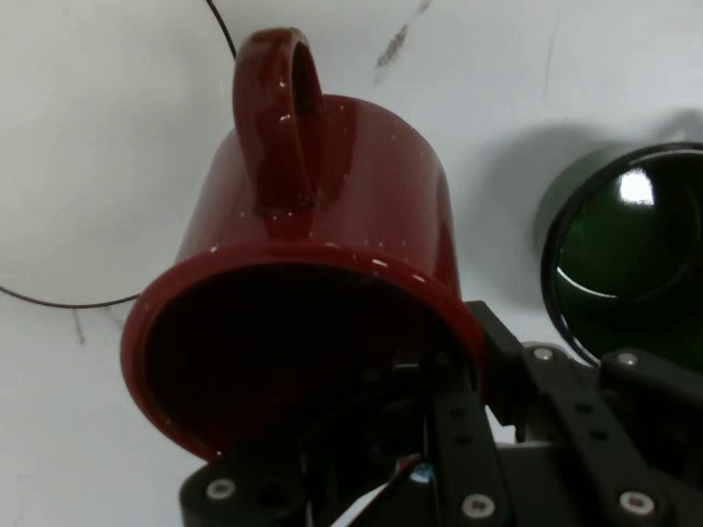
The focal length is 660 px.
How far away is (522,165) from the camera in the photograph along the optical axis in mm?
315

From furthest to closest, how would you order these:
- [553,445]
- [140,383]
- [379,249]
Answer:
[140,383] → [379,249] → [553,445]

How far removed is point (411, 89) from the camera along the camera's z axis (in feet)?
1.03

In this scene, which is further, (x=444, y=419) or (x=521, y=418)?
(x=521, y=418)

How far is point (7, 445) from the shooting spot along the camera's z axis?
386 millimetres

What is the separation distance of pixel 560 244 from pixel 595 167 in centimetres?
3.4

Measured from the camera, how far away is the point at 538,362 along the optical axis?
0.475 feet

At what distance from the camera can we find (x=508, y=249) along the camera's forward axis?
32.5cm

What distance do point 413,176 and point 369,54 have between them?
149 mm

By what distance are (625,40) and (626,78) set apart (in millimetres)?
17

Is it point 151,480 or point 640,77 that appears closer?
point 640,77

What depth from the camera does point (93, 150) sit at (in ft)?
1.09

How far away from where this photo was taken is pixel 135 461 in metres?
0.38

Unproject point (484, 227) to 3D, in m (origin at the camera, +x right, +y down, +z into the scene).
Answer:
(0.065, -0.017, 0.324)

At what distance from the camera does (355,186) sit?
161 mm

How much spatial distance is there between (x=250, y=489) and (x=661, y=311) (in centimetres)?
26.6

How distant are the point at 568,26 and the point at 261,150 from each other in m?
0.21

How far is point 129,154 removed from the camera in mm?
331

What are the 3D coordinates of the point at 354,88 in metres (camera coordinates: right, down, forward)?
(0.001, -0.083, 0.316)

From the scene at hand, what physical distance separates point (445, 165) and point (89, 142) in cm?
17.6

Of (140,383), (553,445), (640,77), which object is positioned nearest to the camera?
(553,445)

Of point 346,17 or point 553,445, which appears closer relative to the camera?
point 553,445

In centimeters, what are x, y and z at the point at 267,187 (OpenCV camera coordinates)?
(-1.8, -1.6, 14.5)
